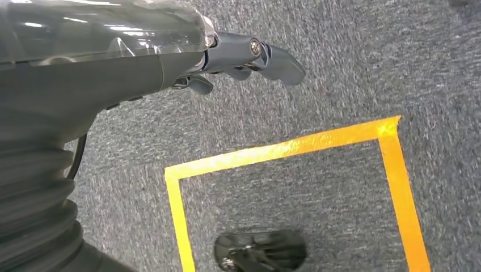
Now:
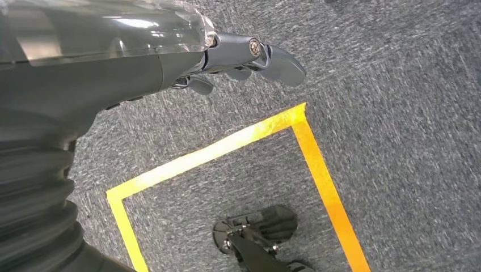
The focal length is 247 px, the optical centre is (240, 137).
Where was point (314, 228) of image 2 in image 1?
[382, 255]
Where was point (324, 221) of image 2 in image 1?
[396, 250]
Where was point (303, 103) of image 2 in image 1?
[397, 117]
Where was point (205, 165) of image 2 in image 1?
[272, 161]
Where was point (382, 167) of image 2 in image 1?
out of view
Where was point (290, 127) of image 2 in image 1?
[376, 140]
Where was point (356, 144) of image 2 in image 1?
[454, 173]
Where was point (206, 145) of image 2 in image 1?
[278, 141]
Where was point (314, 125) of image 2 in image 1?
[406, 142]
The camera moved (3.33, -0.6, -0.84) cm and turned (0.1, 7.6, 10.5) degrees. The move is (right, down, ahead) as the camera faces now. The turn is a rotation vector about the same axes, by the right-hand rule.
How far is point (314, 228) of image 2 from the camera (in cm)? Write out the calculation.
Same point in image 1: (382, 255)
Lens distortion: small
Without the rotation = (382, 255) rotated by (-0.1, -7.6, -10.5) degrees = (359, 224)
Parallax in x = 359 − 314 = 45 px
Pixels from centre = 359 − 240 = 119 px
Depth = (focal length × move right − pixels from centre × move ahead) ÷ parallax = (247 × 3.33 − 119 × (-0.84)) ÷ 45 = (822.51 − (-99.96)) ÷ 45 = 922.47 ÷ 45 = 20.5 cm
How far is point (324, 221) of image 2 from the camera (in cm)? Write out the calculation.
Same point in image 1: (396, 250)
Lens distortion: small
Without the rotation = (396, 250) rotated by (-0.1, -7.6, -10.5) degrees = (370, 217)
Parallax in x = 370 − 324 = 46 px
Pixels from centre = 370 − 240 = 130 px
Depth = (focal length × move right − pixels from centre × move ahead) ÷ parallax = (247 × 3.33 − 130 × (-0.84)) ÷ 46 = (822.51 − (-109.2)) ÷ 46 = 931.71 ÷ 46 = 20.3 cm
